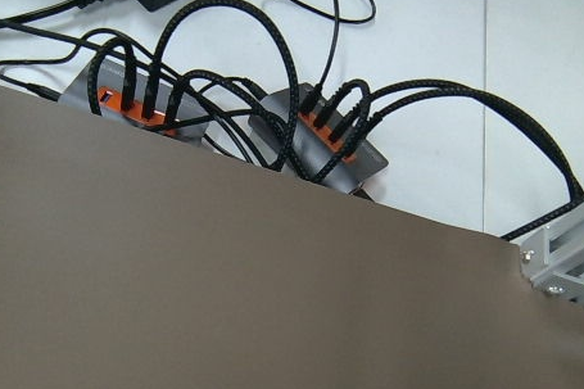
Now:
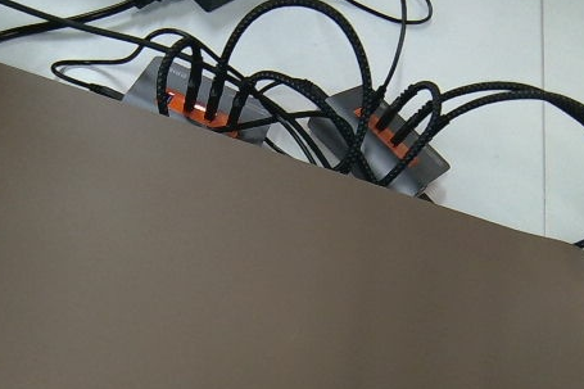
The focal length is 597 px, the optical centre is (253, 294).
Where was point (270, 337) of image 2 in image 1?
[193, 329]
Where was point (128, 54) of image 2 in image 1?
[67, 54]
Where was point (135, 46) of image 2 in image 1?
[72, 46]
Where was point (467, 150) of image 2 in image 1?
[407, 146]
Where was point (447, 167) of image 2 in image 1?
[385, 163]
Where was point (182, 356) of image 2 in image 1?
[105, 349]
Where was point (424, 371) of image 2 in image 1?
[345, 361]
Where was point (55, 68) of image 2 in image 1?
out of view
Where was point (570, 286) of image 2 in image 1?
[492, 277]
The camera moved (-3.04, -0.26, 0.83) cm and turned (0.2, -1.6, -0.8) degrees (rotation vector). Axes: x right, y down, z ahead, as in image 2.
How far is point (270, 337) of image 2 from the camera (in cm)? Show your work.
Same point in image 1: (193, 329)
Lens distortion: small
Corrected for the turn = (193, 329) rotated by (-0.2, 1.6, 0.8) degrees = (209, 330)
Shift in x = 209 - 270 = -61 px
Pixels from centre = 209 - 253 = -44 px
Depth = (focal length * move right - pixels from centre * move ahead) / shift = (597 * (-3.04) - (-44) * 0.83) / (-61) = (-1814.88 - (-36.52)) / (-61) = -1778.36 / (-61) = 29.2 cm
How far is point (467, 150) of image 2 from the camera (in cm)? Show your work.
Same point in image 1: (407, 146)
Lens distortion: small
Corrected for the turn = (407, 146) rotated by (-0.2, 1.6, 0.8) degrees = (427, 149)
Shift in x = 427 - 467 = -40 px
Pixels from centre = 427 - 253 = 174 px
Depth = (focal length * move right - pixels from centre * move ahead) / shift = (597 * (-3.04) - 174 * 0.83) / (-40) = (-1814.88 - 144.42) / (-40) = -1959.3 / (-40) = 49.0 cm
